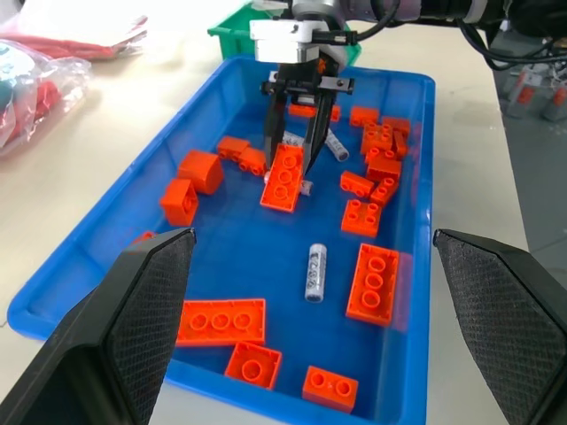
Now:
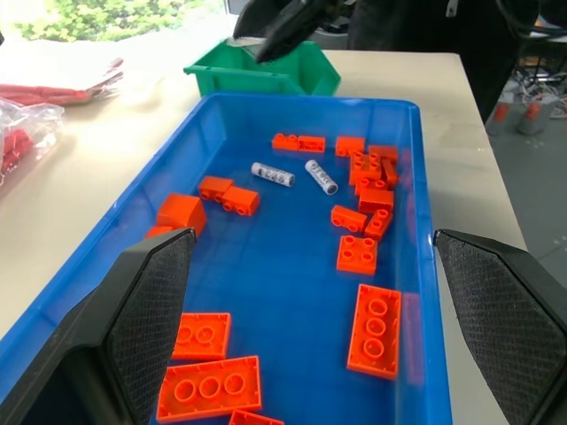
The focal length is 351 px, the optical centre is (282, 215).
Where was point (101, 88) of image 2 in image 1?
[126, 46]
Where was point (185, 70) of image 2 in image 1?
[209, 31]
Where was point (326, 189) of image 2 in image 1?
[337, 156]
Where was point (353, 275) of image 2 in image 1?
[356, 236]
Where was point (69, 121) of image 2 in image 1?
[95, 76]
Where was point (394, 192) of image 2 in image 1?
[402, 163]
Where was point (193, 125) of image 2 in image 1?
[215, 86]
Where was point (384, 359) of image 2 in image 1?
[379, 308]
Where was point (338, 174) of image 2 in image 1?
[350, 143]
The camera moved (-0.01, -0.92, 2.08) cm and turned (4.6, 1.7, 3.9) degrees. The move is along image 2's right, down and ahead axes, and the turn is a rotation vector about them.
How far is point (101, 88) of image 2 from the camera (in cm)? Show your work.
In image 1: (126, 46)
Lens distortion: small
With the camera's turn undone = (126, 46) rotated by (-4.6, -1.7, -3.9) degrees = (109, 88)
Shift in x = 109 − 101 = 8 px, too small to triangulate
Estimated depth ≈ 51.6 cm
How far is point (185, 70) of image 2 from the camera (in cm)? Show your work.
In image 1: (209, 31)
Lens distortion: small
With the camera's turn undone = (209, 31) rotated by (-4.6, -1.7, -3.9) degrees = (190, 70)
Shift in x = 190 − 185 = 5 px, too small to triangulate
Estimated depth ≈ 40.3 cm
